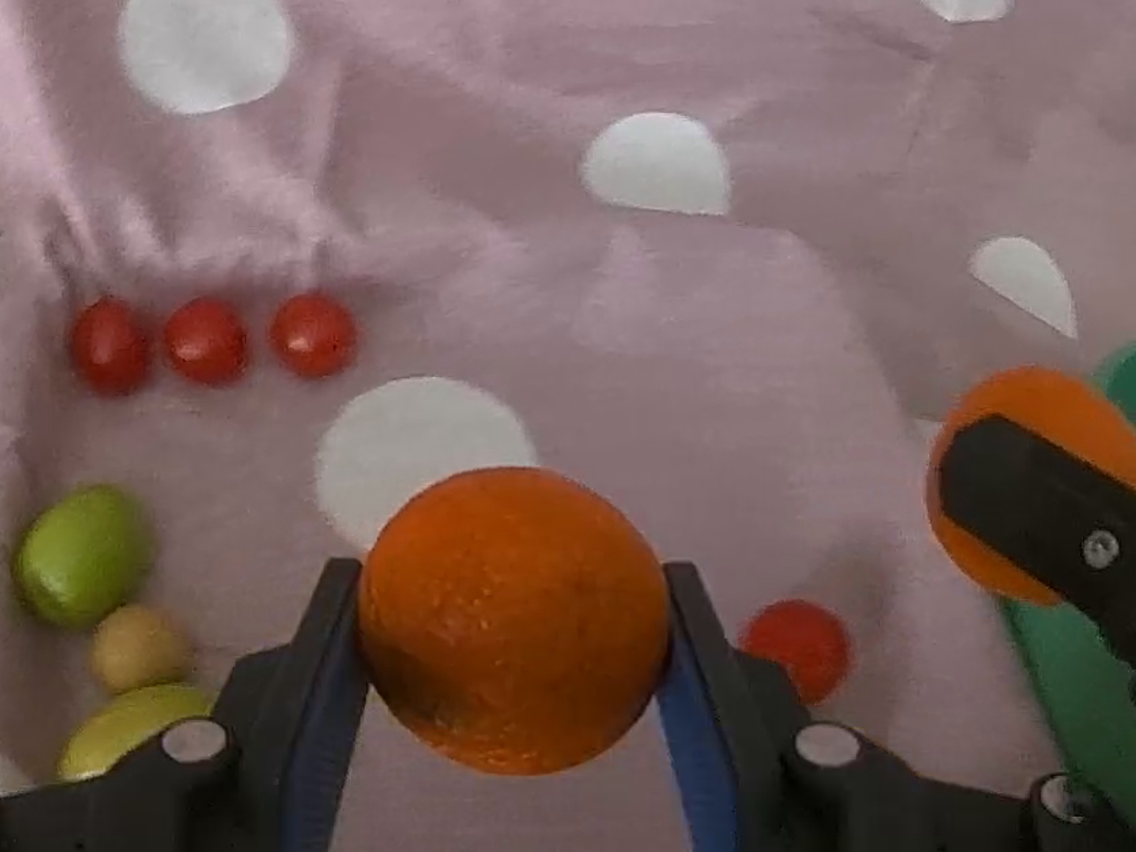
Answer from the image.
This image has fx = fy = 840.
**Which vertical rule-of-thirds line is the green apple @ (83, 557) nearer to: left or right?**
left

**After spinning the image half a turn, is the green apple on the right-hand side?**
yes

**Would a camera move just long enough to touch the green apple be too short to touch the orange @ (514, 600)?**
no

